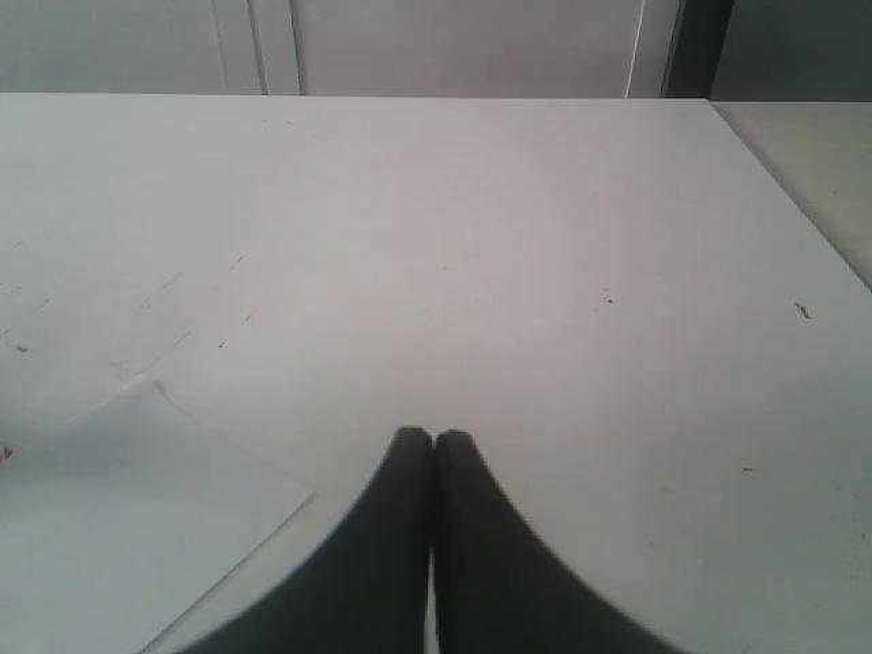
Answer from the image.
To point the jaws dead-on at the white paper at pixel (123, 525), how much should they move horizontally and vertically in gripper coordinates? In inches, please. left: 5.2 in; down: 4.9 in
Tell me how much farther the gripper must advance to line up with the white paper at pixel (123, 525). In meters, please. about 0.143 m
